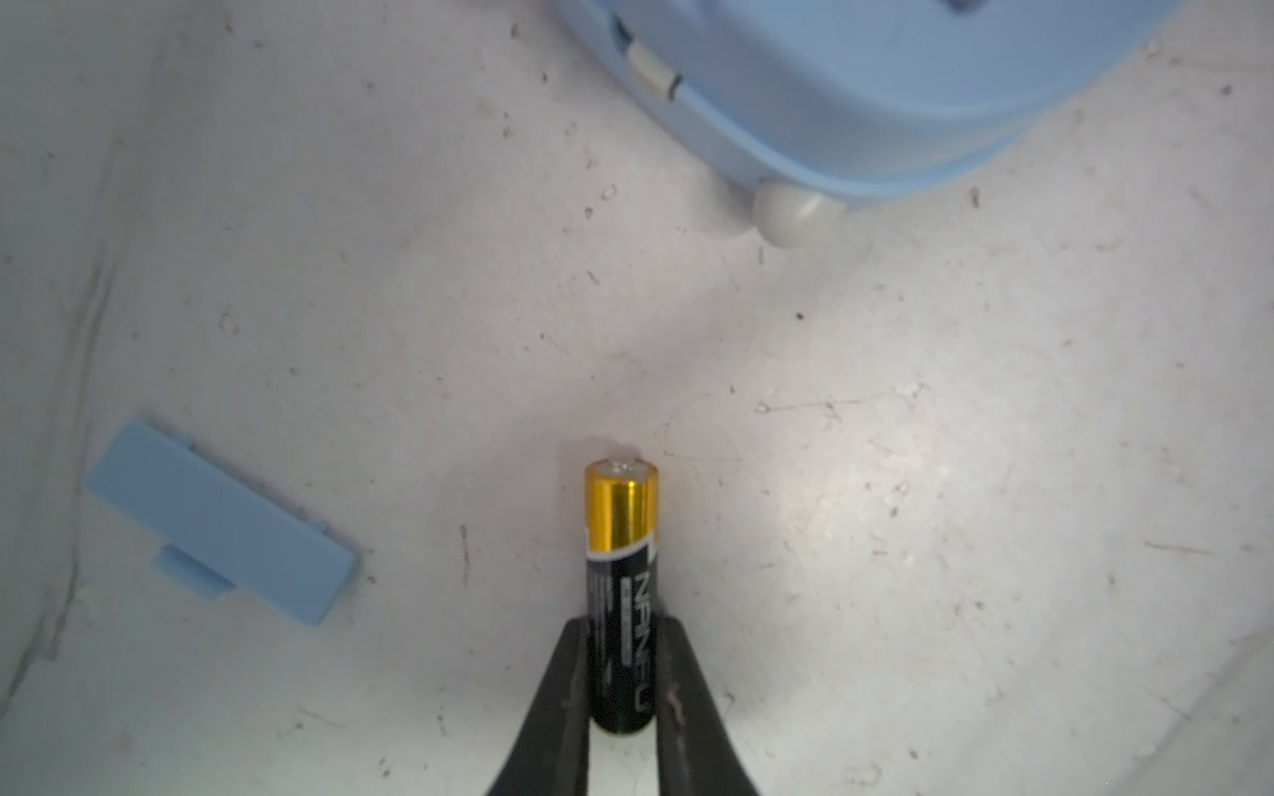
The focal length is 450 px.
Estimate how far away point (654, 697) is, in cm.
8.8
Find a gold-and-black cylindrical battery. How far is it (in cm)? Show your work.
Position in the image: (621, 482)
Edge pixels: (588, 595), (654, 595)
Size in the image = 654 − 588 = 66 px
Real size ≈ 1.3 cm
Depth = focal length × real size ÷ size in the image = 450 × 1.3 ÷ 66 = 8.9 cm
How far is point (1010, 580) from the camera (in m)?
0.09
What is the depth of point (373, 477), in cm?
9.7
